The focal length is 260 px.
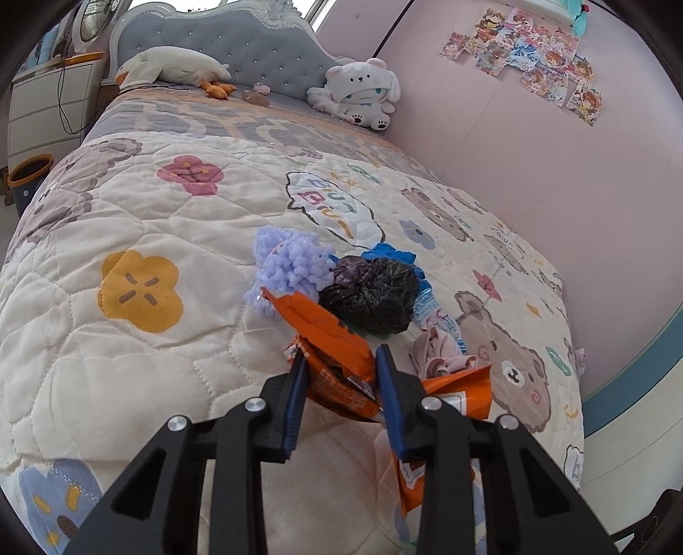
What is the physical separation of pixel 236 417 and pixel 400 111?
222.6 centimetres

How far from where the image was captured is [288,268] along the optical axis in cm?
17.1

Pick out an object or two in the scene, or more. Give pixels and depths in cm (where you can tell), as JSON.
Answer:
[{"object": "quilted bed", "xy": [141, 376], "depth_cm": 10.0}, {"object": "black crumpled bag", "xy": [372, 295], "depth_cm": 18.9}, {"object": "blue glove", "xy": [392, 253]}, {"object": "orange snack wrapper", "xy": [325, 325], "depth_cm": 12.3}, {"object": "waste bin", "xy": [28, 179]}, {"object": "clear wrapper", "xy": [431, 308]}]

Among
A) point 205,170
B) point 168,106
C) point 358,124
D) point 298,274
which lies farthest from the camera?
point 358,124

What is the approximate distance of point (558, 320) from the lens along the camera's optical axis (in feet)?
2.053

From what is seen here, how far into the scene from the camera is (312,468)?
11.4 cm

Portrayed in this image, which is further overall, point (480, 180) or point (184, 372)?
point (480, 180)

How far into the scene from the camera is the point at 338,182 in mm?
465

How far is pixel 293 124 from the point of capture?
856 mm

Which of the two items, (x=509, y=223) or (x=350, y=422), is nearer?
(x=350, y=422)

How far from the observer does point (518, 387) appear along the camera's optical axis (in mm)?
266

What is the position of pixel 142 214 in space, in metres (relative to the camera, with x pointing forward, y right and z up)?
(0.170, -0.170, 0.066)

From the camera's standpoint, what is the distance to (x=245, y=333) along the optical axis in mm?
160

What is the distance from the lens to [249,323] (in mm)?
168

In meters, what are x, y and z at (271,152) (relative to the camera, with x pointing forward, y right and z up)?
(0.416, -0.127, 0.251)

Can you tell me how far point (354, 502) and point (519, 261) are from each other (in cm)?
110.2

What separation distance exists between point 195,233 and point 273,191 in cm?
14.9

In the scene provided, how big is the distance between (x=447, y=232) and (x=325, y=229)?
37.2cm
